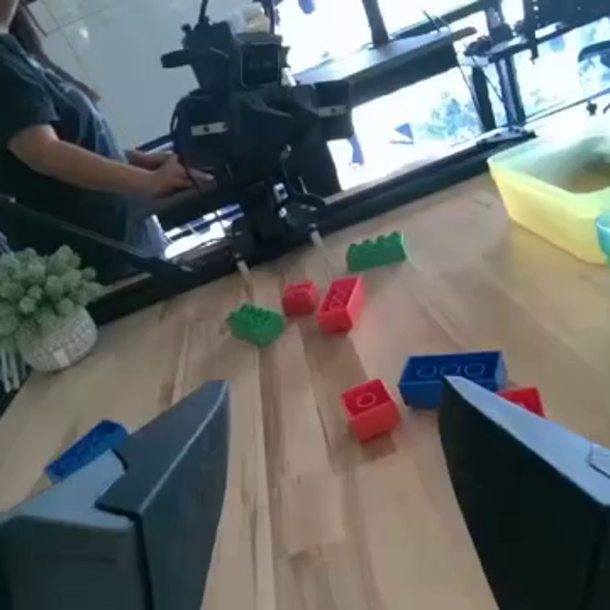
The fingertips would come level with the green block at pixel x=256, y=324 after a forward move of 411 millimeters.
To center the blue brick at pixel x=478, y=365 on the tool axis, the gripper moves 113 millimeters right and 106 millimeters down.
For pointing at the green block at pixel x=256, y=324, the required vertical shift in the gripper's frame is down.
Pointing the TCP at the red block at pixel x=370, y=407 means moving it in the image down.
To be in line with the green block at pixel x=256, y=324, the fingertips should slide 44 millimeters left.
